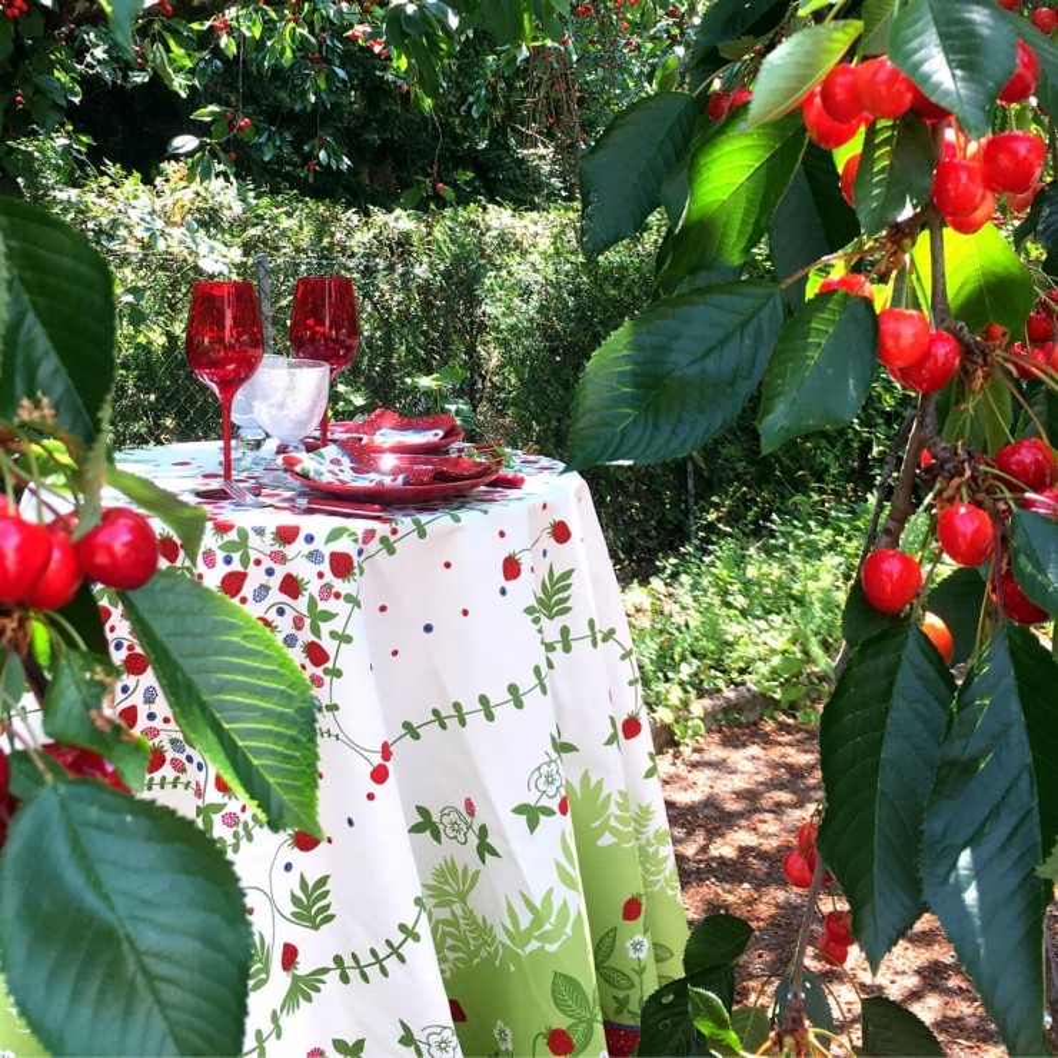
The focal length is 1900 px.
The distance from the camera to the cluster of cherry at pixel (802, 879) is seventy-nine centimetres.
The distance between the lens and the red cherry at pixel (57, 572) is fifty centimetres.
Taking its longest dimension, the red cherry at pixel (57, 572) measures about two centimetres.
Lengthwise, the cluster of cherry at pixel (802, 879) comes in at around six centimetres.
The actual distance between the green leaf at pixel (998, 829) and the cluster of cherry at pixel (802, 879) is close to twenty-one centimetres.
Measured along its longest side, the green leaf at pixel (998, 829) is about thirteen centimetres.
